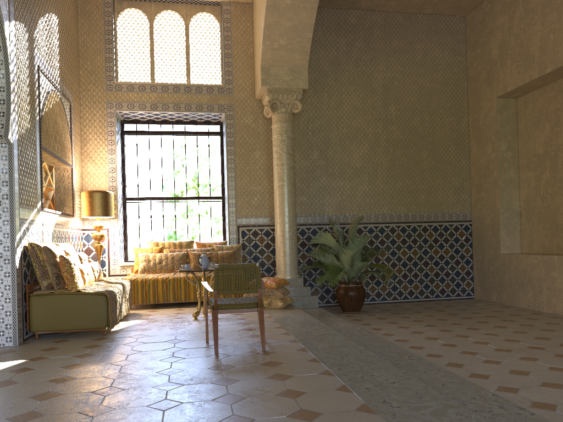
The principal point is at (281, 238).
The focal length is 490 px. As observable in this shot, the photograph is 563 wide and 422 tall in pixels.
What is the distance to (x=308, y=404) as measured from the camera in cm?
444

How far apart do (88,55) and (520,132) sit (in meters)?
11.5

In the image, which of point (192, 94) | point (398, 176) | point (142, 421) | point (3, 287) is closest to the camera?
point (142, 421)

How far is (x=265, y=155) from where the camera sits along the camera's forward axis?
1324cm

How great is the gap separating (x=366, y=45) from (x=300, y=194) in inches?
184

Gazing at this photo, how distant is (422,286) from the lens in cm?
1404

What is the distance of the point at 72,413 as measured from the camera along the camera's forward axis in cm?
438

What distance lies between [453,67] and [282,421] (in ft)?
43.2

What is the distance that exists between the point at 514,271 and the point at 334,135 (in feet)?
19.5

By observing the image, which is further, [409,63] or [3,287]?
[409,63]

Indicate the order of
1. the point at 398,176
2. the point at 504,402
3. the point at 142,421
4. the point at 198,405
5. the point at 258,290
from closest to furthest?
1. the point at 142,421
2. the point at 198,405
3. the point at 504,402
4. the point at 258,290
5. the point at 398,176

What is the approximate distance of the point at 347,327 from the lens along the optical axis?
9.24 metres

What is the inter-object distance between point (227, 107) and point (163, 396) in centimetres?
972

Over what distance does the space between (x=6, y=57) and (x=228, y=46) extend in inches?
268

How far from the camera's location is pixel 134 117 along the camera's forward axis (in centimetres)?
1328

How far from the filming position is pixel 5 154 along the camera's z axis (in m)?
7.43

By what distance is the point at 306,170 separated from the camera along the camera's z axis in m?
13.4

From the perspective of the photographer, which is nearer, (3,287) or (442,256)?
(3,287)

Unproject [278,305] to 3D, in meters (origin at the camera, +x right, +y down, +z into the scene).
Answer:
(-0.07, 1.47, 10.64)

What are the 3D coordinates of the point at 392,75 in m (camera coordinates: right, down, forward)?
(3.17, -4.66, 13.93)

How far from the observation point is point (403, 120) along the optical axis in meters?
14.0

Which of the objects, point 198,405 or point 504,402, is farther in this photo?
point 504,402

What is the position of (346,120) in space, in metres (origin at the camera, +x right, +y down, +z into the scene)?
(1.83, -3.32, 13.68)
